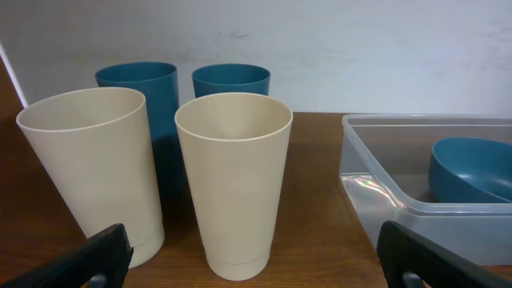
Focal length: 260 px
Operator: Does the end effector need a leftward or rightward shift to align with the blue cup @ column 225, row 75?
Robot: left
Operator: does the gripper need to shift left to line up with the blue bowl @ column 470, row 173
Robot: nope
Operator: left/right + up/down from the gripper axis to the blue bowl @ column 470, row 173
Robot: 32.1 cm to the right and 13.7 cm down
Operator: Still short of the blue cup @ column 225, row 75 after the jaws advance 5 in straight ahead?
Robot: yep
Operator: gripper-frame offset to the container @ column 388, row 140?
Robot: 19.6 cm to the right, 9.2 cm down and 27.9 cm forward
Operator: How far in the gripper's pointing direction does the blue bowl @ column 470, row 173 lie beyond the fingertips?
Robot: roughly 25.9 cm
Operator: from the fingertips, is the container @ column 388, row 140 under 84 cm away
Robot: yep
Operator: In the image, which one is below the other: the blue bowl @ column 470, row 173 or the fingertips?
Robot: the fingertips
